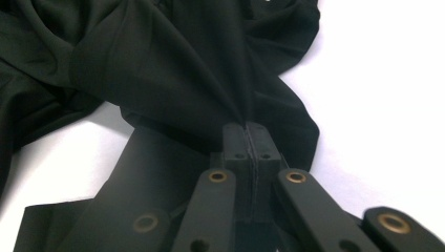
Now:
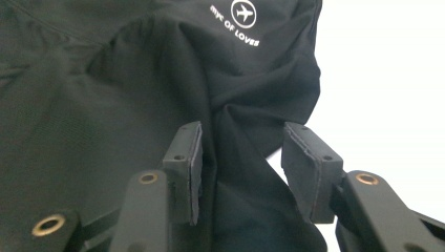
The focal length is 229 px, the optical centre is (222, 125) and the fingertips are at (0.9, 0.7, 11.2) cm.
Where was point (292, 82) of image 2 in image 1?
[295, 18]
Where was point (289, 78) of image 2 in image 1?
[291, 16]
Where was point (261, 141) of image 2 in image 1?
[273, 64]
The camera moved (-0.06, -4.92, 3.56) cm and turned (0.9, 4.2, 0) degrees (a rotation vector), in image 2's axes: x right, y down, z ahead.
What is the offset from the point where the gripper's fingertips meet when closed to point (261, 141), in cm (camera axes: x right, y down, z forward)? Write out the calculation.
Match in image 1: (273, 64)
Lens distortion: small
Without the rotation = (273, 64) rotated by (-0.9, -4.2, 0) degrees = (255, 69)
Disparity in y = 69 − 141 = -72 px
Pixels from centre = 69 − 125 = -56 px
Depth = (focal length × move down − pixels from centre × move ahead) ÷ disparity = (229 × (-4.92) − (-56) × 3.56) ÷ (-72) = (-1126.68 − (-199.36)) ÷ (-72) = -927.32 ÷ (-72) = 12.9 cm
Right of the camera = (x − centre x) × depth ÷ focal length = (261 − 222) × 12.9 ÷ 229 = 2.2 cm
Down from the camera = (y − centre y) × depth ÷ focal length = (141 − 125) × 12.9 ÷ 229 = 0.9 cm
From the fingertips = (right, down, depth) − fingertips = (2.2, 0.9, 12.9) − (0.9, 0.7, 11.2) = (1.3, 0.2, 1.7) cm
Between the fingers? no
